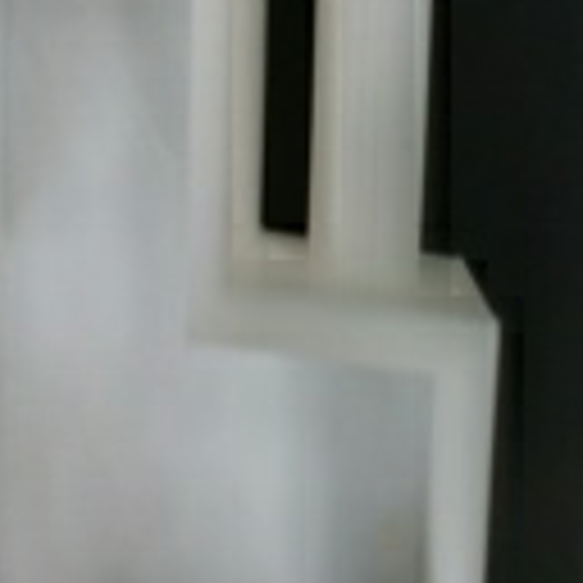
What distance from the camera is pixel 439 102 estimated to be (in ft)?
0.34

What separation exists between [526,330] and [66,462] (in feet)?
0.23

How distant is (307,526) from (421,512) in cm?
1.7

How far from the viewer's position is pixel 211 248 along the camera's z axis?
83 mm

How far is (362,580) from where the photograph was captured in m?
0.11

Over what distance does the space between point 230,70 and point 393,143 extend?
0.02 metres

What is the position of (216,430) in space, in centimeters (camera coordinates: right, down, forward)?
(-1.1, 1.2, 10.9)

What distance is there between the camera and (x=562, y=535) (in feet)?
0.36

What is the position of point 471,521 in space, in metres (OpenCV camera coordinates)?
(0.021, 0.015, 0.080)

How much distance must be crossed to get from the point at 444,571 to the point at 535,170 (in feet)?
0.13

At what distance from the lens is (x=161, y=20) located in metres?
0.10

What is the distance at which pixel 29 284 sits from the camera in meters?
0.11

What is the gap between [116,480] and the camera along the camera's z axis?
111 mm

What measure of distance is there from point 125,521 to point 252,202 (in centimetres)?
3.3

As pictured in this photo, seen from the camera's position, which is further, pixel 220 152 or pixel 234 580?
pixel 234 580

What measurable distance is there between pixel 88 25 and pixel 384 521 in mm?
59

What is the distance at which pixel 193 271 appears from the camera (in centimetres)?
8.3

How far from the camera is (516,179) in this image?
0.345 feet

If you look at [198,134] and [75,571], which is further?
[75,571]

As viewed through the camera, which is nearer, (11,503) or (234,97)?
(234,97)

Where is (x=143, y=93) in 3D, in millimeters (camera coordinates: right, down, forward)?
(-21, -16, 106)
